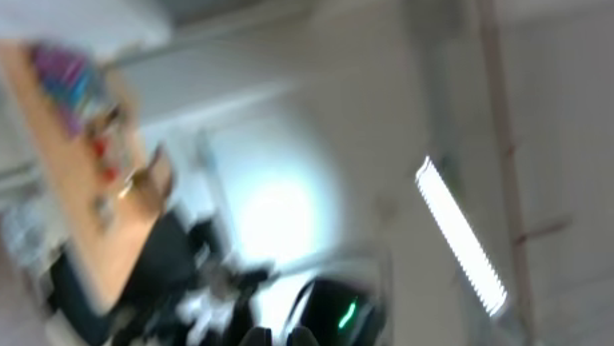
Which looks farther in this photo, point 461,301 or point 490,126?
point 461,301

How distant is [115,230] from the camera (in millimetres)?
1470

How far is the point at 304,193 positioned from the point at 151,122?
4.224ft

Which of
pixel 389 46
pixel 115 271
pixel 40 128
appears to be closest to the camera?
pixel 40 128

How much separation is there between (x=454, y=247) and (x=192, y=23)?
265.7 cm

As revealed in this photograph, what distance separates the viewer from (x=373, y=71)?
338.8 cm

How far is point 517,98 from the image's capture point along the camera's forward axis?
272.2 centimetres

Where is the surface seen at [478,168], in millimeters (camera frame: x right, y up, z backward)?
(1232, 25, -3225)

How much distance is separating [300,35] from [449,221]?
183.0cm

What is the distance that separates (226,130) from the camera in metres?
3.241

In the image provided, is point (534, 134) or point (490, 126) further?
point (490, 126)

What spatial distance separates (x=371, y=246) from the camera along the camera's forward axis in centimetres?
368.0

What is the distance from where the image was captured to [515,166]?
2.931 m

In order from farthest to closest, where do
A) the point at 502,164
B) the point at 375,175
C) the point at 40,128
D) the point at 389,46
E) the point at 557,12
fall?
the point at 375,175, the point at 389,46, the point at 502,164, the point at 557,12, the point at 40,128

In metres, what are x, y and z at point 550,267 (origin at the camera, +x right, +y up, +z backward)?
(1.625, -0.638, -2.975)

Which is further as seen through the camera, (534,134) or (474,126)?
(474,126)

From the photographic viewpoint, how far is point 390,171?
11.805 feet

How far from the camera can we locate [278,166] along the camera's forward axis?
11.150 feet

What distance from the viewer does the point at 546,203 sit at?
111.20 inches

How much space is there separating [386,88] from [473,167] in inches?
34.59

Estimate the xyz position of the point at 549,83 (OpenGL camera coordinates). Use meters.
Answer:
(1.328, 0.489, -2.495)

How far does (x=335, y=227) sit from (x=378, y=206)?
1.298ft

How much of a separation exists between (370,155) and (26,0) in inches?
114.00
